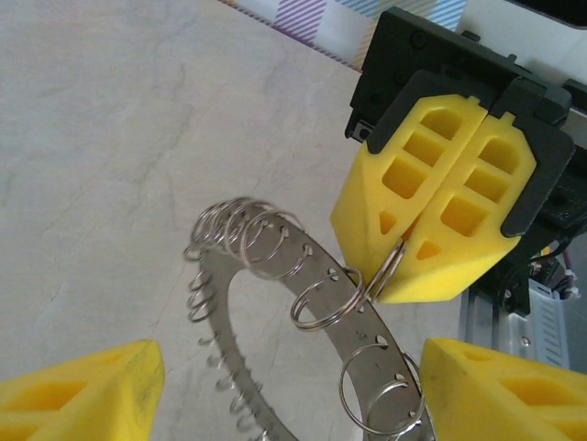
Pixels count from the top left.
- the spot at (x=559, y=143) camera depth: 0.104 meters
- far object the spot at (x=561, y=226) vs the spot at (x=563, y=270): the spot at (x=563, y=270)
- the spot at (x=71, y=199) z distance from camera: 0.333 meters
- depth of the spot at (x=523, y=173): 0.101 meters
